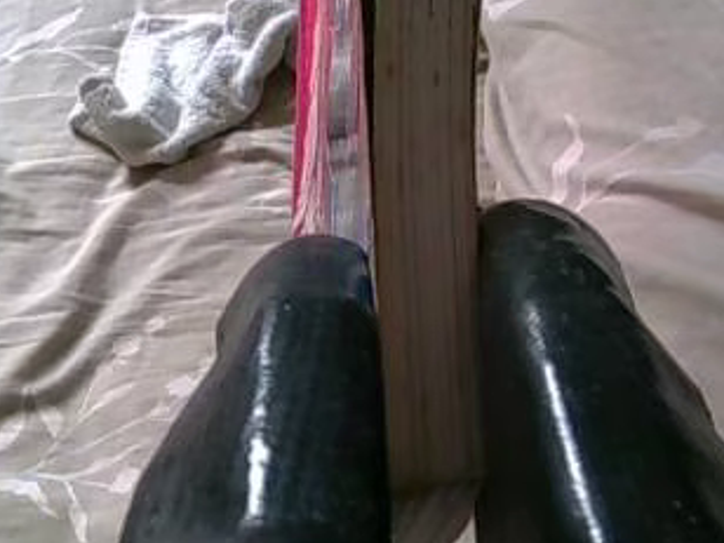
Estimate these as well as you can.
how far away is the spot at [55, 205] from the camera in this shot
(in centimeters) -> Somewhere near 61.2 centimeters.
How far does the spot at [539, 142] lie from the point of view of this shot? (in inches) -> Close to 18.8 inches.
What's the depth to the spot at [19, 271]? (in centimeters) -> Looks like 57.3 centimeters.
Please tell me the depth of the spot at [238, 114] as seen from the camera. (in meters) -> It's 0.640 meters away.
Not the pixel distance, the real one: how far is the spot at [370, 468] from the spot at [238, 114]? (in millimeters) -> Around 595 millimeters.
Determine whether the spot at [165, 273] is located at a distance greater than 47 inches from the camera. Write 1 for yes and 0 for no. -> 0
